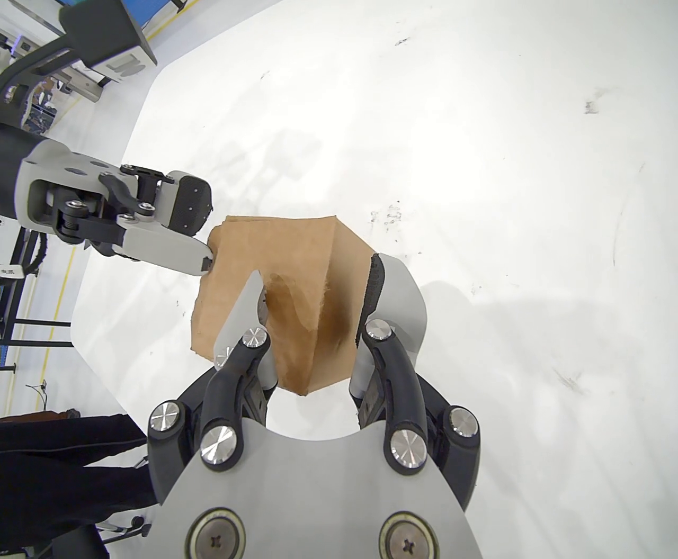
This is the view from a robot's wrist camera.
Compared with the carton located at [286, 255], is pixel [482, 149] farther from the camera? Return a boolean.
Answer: True
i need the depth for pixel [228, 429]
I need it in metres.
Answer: About 0.059m
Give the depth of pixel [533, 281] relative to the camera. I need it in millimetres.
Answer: About 144mm
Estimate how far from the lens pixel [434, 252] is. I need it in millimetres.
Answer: About 175mm
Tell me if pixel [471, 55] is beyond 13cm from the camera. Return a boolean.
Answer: True
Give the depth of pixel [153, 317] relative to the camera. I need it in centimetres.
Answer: About 32.1cm
